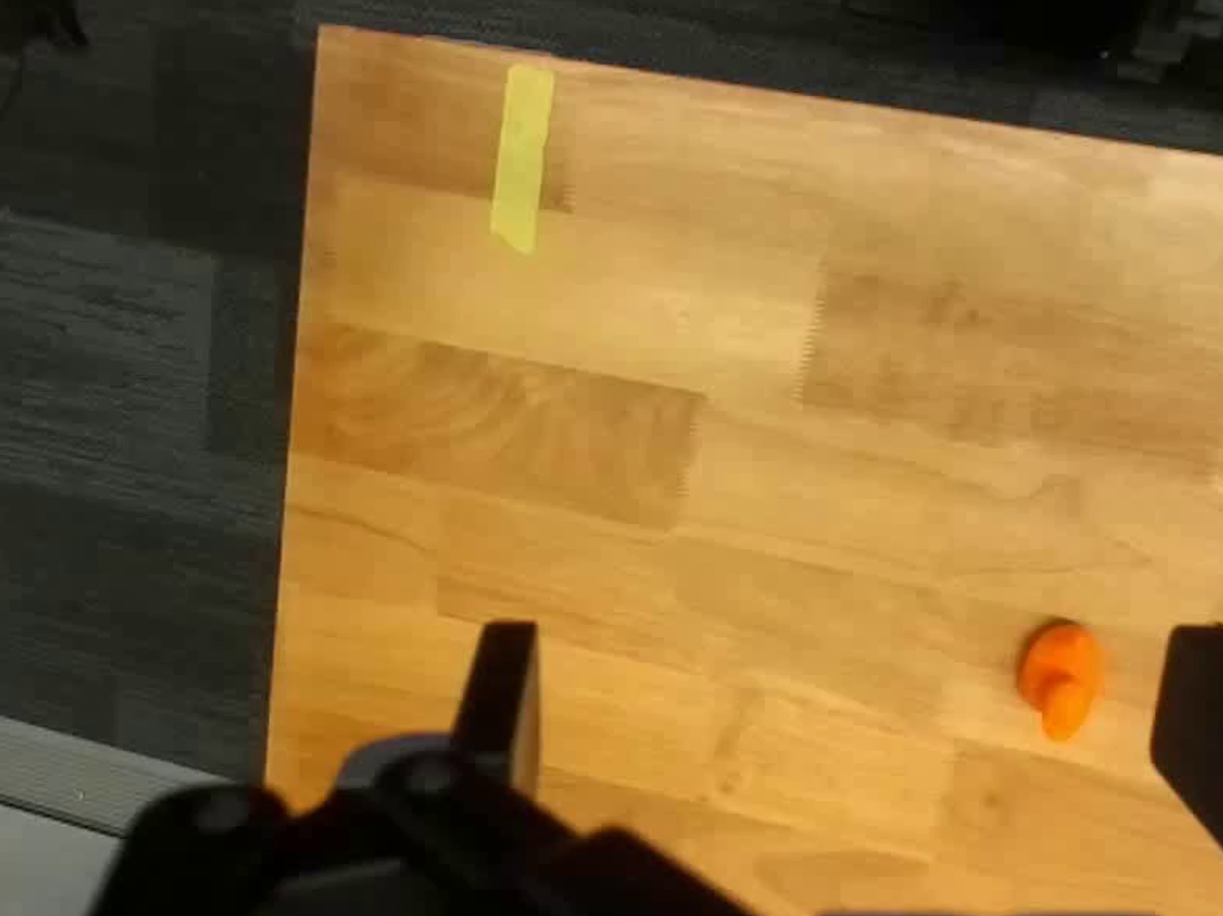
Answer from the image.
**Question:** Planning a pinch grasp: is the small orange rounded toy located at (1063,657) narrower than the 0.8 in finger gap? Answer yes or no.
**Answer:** No

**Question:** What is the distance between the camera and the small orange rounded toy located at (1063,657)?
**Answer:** 57.4 cm

